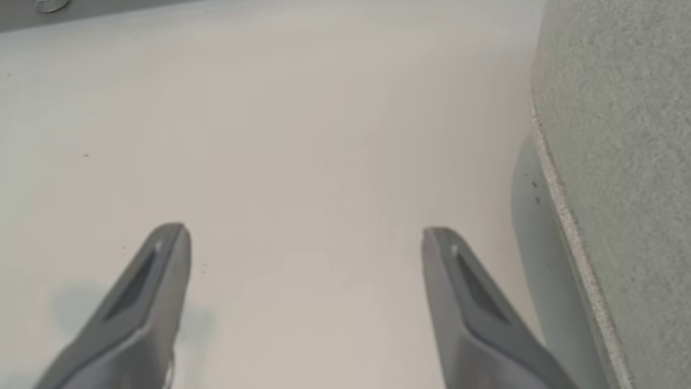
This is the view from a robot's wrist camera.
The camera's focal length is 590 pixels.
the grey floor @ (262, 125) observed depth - 19 in
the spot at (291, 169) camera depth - 18 in
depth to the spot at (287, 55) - 20 in
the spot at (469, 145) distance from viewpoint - 18 in
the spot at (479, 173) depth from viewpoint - 17 in
